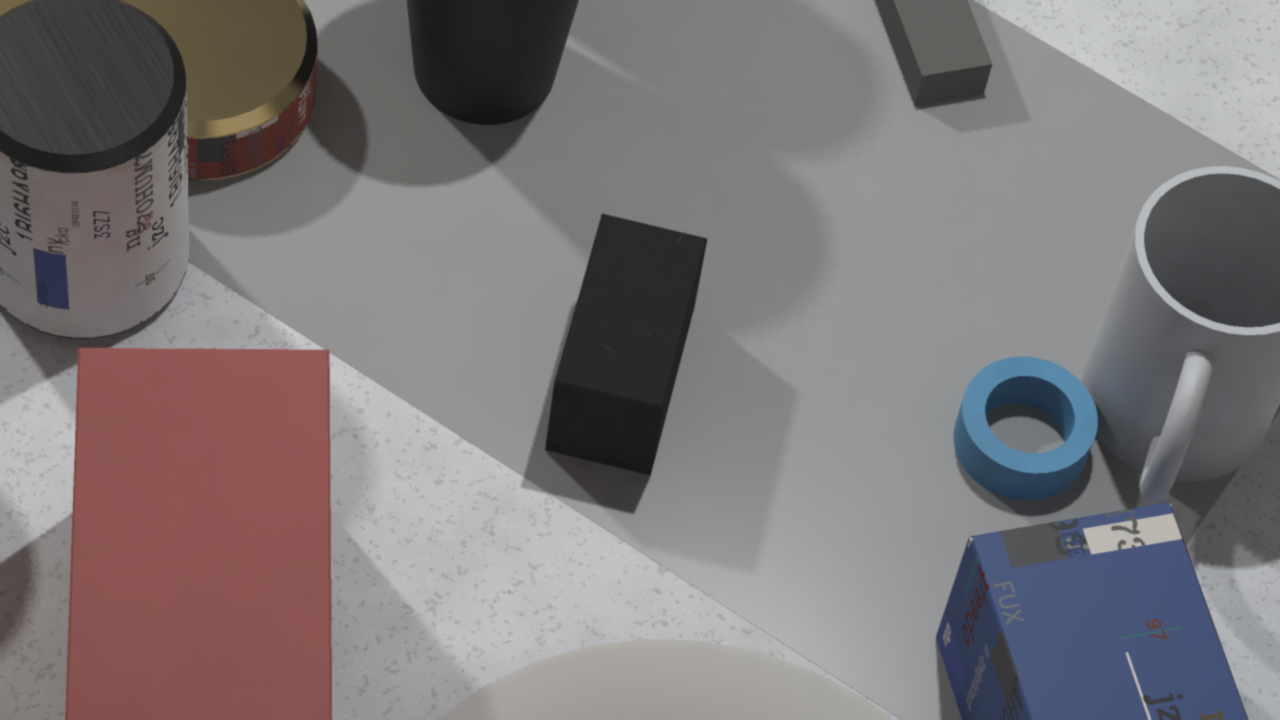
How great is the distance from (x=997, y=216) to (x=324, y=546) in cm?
33.4

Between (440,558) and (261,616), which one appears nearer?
(261,616)

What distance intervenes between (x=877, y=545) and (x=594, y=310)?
0.422ft

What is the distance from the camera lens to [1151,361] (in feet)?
4.200

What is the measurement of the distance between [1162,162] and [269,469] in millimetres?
399

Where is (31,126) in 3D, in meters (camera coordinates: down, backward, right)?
(-0.077, -1.232, -0.200)

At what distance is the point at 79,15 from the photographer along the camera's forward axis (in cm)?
125.8

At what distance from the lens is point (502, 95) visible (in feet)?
4.484

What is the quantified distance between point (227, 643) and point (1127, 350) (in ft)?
1.112

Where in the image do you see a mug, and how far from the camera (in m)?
(1181, 359), 1.269 m

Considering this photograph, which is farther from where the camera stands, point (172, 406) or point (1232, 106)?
point (1232, 106)

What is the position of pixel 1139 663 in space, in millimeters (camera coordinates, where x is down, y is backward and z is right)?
(98, -1206, 161)

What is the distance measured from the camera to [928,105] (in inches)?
55.46

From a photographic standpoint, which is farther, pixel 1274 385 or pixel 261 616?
pixel 1274 385

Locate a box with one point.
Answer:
[625,344]

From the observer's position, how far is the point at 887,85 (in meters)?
1.412

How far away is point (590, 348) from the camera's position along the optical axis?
1.282 m

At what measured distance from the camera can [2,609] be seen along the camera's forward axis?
125.9 cm

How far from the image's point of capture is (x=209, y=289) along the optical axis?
4.381 feet
